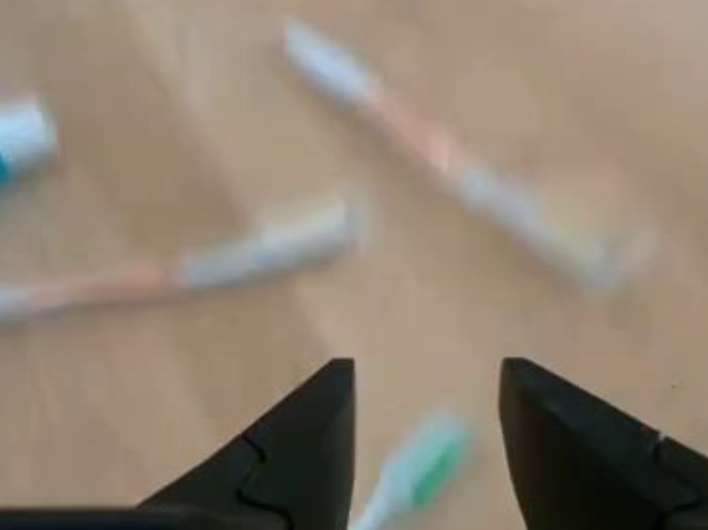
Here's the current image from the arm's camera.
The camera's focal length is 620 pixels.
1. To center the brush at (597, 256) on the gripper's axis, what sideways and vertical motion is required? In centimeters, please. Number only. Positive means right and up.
(8, -2)
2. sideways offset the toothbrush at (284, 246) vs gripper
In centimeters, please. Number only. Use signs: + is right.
-4
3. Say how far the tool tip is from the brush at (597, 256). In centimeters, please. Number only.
15
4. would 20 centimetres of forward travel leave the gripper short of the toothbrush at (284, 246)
no
